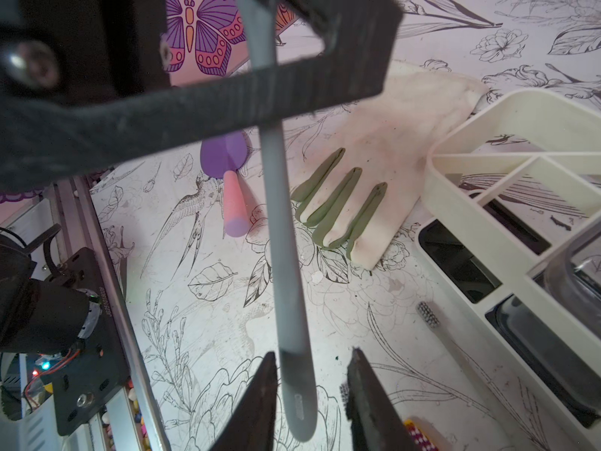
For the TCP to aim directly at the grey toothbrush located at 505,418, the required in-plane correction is 4.9 in right and 3.6 in down.
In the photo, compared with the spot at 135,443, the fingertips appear higher.
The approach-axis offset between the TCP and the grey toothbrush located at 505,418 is 1.3 in.
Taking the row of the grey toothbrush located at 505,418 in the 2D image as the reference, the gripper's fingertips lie above it.
